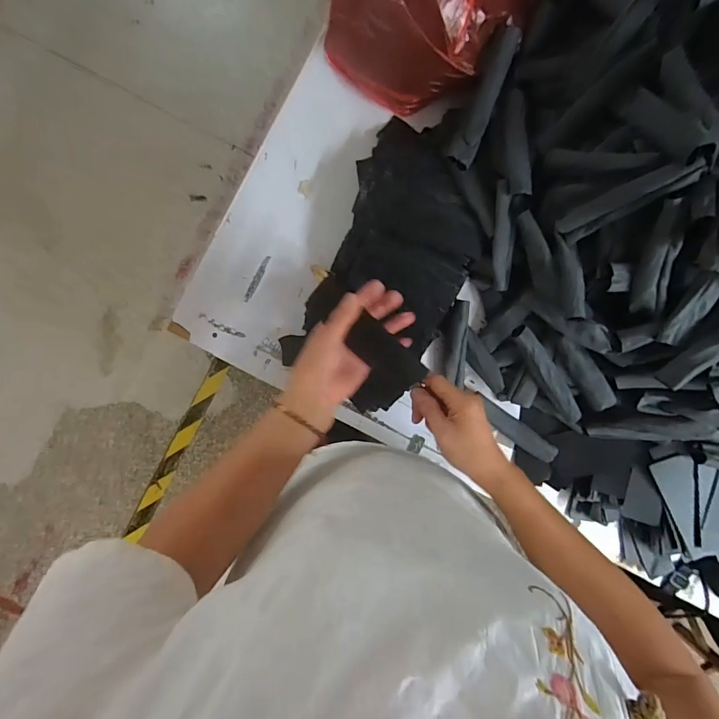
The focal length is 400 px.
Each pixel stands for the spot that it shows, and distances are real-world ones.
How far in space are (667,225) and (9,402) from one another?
6.045 feet

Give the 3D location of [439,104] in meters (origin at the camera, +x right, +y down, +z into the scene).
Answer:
(0.129, -0.411, 0.642)

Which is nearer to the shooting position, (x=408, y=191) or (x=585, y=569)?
(x=585, y=569)

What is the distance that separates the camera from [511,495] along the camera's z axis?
15.78 inches

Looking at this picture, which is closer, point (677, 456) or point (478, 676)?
point (478, 676)

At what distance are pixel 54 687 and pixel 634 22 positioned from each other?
74.3 centimetres

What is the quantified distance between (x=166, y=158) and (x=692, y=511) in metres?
1.796

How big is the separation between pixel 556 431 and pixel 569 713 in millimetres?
495

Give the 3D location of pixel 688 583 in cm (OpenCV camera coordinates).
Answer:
(53.6, 36.5, 65.2)

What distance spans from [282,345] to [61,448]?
1240mm

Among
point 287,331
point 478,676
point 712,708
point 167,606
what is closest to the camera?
point 478,676

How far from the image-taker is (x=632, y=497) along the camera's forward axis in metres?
0.601

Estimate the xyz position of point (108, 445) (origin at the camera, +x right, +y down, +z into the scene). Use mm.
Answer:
(-872, 299, 1386)

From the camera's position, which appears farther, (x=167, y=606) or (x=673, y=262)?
(x=673, y=262)

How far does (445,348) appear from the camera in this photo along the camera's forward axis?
0.626 metres

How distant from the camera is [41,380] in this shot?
1409 millimetres

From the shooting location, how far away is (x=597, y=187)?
50.2cm

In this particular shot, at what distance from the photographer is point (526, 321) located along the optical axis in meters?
0.614

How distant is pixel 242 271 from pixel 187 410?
0.930 metres

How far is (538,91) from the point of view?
0.537 metres

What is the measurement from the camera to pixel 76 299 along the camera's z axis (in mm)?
1469

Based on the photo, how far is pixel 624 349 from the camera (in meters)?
0.529

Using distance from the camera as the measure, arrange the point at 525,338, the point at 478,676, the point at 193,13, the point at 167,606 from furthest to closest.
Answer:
the point at 193,13, the point at 525,338, the point at 167,606, the point at 478,676
